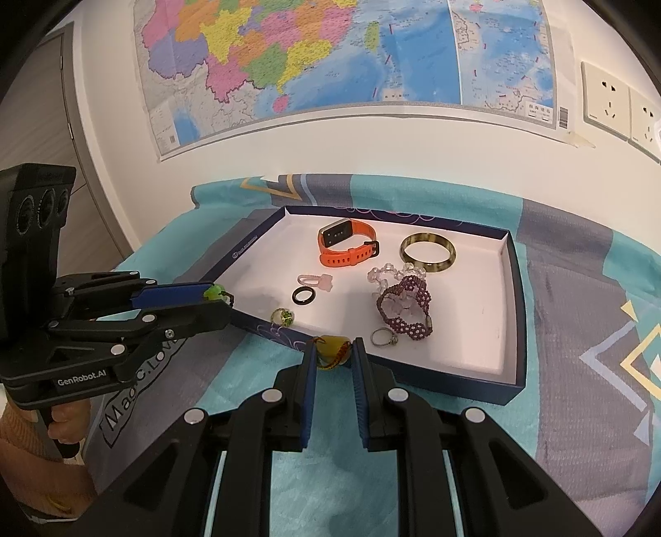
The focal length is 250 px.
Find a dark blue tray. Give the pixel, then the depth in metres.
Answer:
[518, 310], 0.163 metres

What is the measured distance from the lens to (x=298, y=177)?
0.403 metres

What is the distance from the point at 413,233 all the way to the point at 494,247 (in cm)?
9.9

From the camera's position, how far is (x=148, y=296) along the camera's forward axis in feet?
0.426

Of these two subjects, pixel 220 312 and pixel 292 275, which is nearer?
pixel 220 312

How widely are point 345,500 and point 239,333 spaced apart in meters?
0.169

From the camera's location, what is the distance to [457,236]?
0.259 meters

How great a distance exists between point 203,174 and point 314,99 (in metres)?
0.366

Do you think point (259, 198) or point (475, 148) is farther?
point (259, 198)

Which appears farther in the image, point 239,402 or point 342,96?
point 342,96

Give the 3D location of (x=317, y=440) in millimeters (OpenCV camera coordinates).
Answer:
(-10, 102, 144)

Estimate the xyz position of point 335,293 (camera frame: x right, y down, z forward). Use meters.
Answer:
(0.002, 0.008, 0.240)

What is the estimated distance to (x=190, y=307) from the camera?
12.1 centimetres

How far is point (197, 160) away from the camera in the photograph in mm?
504

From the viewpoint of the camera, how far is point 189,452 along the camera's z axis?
0.163ft

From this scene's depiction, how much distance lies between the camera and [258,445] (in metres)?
0.057

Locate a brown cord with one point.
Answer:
(332,349)

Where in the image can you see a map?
(330, 61)

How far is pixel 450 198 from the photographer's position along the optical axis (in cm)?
30.3

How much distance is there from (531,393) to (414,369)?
0.101 metres
